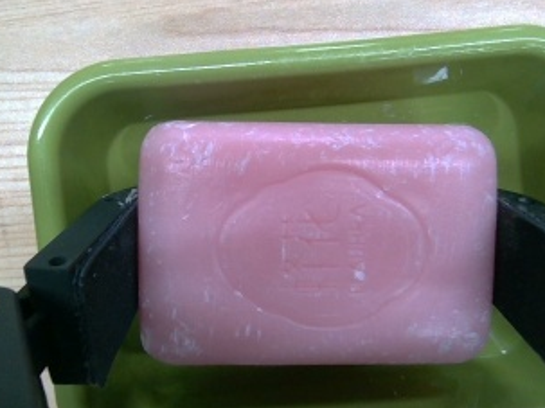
Judging from the image, how far is the pink soap bar at (313, 243) from pixel (81, 193), in centimeters? A rough figure will do. Return JSON.
=> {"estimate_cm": 6}
How far is pixel (416, 36) from me, looking through this camera, in centimeters? A rough figure will do. Return JSON.
=> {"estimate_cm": 8}
Judge whether the pink soap bar at (313, 243) lies more than 3 centimeters away from the camera. Return JSON.
=> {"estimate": true}
Find the real distance, not the image one, between pixel (418, 6) and pixel (76, 151). In centimeters, please. A rough figure will do. Return JSON.
=> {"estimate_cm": 10}
Would pixel (81, 193) be more than 20 centimeters from the camera in this shot? Return JSON.
=> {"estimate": false}
Along the viewing direction, how far away is pixel (518, 178), in centimeters? A rough figure will do. Return JSON.
=> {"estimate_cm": 11}
If I'm looking through this camera, how far away is pixel (418, 6), in centimeters? A rough figure will do. Return JSON.
=> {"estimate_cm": 12}
Can you tell how far pixel (76, 151) is from the camera, in centimeters? A rough figure will do. Return JSON.
=> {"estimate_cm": 9}
